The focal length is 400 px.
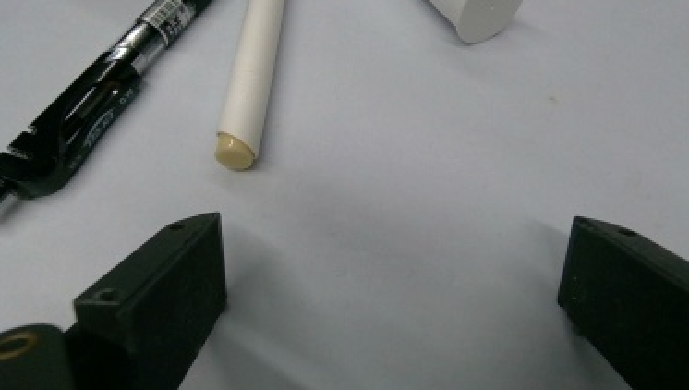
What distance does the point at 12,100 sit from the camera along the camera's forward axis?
0.133 m

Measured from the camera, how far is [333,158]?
12.0 centimetres

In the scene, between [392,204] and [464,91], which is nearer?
[392,204]

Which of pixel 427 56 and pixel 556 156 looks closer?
pixel 556 156

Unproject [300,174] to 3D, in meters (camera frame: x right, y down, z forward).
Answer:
(-0.013, -0.006, 0.118)

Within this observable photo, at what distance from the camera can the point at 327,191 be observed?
0.377ft

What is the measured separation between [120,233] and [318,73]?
79mm

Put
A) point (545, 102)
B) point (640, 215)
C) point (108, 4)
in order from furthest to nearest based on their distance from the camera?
point (108, 4) → point (545, 102) → point (640, 215)

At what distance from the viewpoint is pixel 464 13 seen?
13.0 centimetres

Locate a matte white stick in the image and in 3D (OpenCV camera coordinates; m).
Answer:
(252, 69), at (-0.028, -0.038, 0.123)

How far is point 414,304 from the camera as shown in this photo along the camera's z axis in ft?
0.324

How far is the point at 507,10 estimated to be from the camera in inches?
5.35

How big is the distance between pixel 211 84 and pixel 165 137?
0.081 ft

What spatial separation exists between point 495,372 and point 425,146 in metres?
0.065

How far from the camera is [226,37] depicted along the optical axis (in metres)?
0.147

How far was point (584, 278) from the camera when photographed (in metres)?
0.077

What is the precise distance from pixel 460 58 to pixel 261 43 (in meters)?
0.068

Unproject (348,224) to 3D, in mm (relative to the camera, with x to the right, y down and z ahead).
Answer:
(1, 8, 110)
